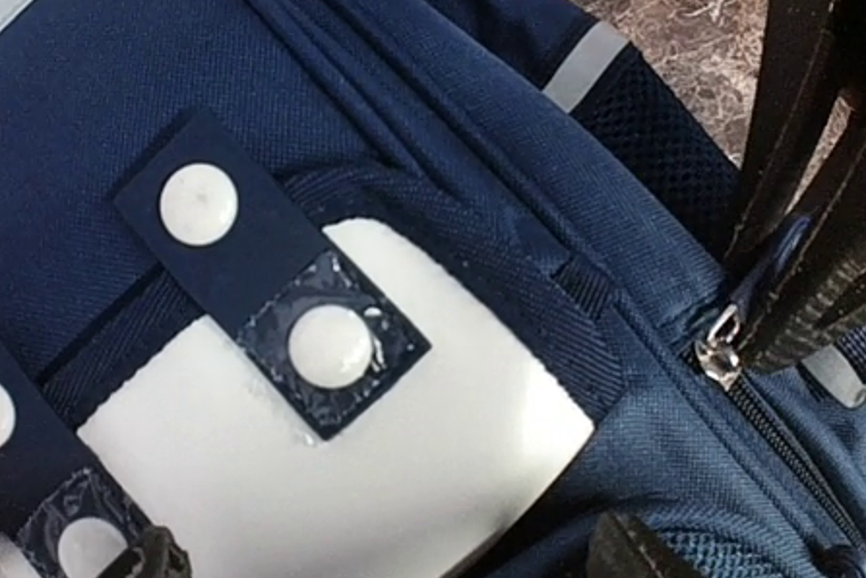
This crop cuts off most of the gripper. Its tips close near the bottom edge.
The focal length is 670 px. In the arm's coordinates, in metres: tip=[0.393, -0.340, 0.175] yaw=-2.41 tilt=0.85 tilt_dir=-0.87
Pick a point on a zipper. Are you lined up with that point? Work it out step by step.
Zipper: at (849, 567)
Where the gripper would land if lowered straight down: (392, 553)
Gap right in the image ~ 0.094 m
Gap up in the image ~ -0.017 m
Image right, in the arm's axes = (cos(yaw), sin(yaw)) = (cos(-2.41), sin(-2.41)) = (-0.744, -0.668)
Image up, in the arm's axes = (-sin(yaw), cos(yaw)) = (0.668, -0.744)
Move = gap right * image right + gap up * image up = 0.094 * (-0.744, -0.668) + (-0.017) * (0.668, -0.744) = (-0.081, -0.050) m
Target = tip + move = (0.393, -0.340) + (-0.081, -0.050) = (0.312, -0.390) m
Distance to move = sqrt((-0.081)**2 + (-0.050)**2) = 0.095 m
Lined up (within 0.02 m)? 0.095 >= 0.02, so no
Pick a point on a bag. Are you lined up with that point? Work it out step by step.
Bag: at (254, 227)
Where the gripper would land if lowered straight down: (392, 553)
Gap right in the image ~ -0.024 m
Gap up in the image ~ 0.055 m
Image right, in the arm's axes = (cos(yaw), sin(yaw)) = (cos(-2.41), sin(-2.41)) = (-0.744, -0.668)
Image up, in the arm's axes = (-sin(yaw), cos(yaw)) = (0.668, -0.744)
Move = gap right * image right + gap up * image up = -0.024 * (-0.744, -0.668) + 0.055 * (0.668, -0.744) = (0.055, -0.025) m
Target = tip + move = (0.393, -0.340) + (0.055, -0.025) = (0.448, -0.365) m
Distance to move = sqrt(0.055**2 + (-0.025)**2) = 0.060 m
Lined up (within 0.02 m)? 0.060 >= 0.02, so no
